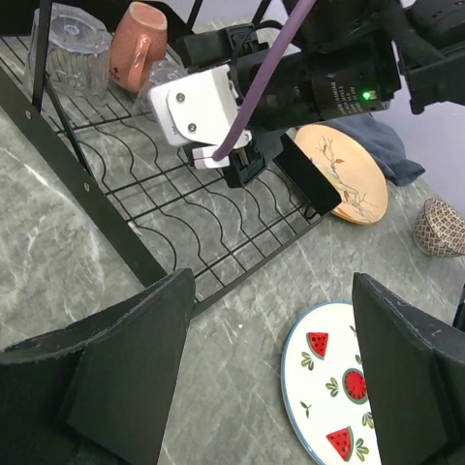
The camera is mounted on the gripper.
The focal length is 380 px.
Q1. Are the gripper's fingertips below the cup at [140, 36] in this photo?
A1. yes

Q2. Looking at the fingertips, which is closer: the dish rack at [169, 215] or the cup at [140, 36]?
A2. the dish rack

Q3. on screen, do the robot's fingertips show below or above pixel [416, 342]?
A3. above

